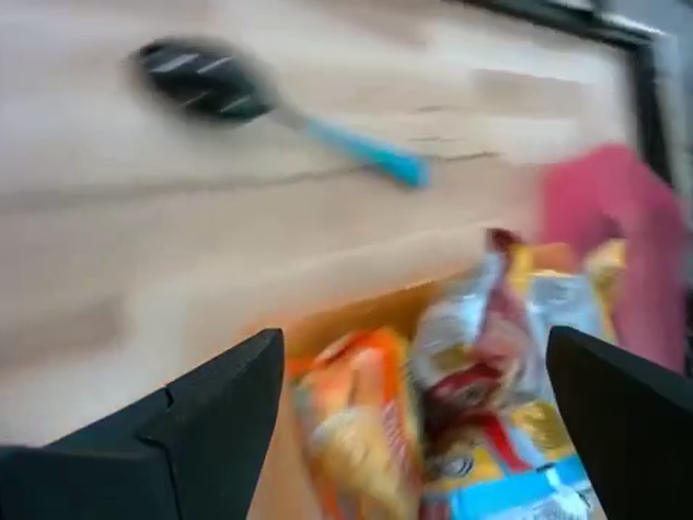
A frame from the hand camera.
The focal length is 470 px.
**Identify whichever of the spot at (207, 343) and the spot at (314, 292) lies farther from the camera. Reply in plain English.**
The spot at (314, 292) is deeper.

**Identify whichever of the spot at (70, 371) and the spot at (618, 357) lies farther from the camera. Reply in plain English.**
The spot at (70, 371) is deeper.

**How far away from the viewer does the spot at (266, 143) sit? Reply in plain English.**
Roughly 0.280 meters from the viewpoint.

**how far away is the spot at (419, 353) from the camera in this shot
Reply in plain English.**
Approximately 0.268 meters.

**Checking: how far is the spot at (351, 241) from my camera right now? Reply in plain English.**
0.308 meters.

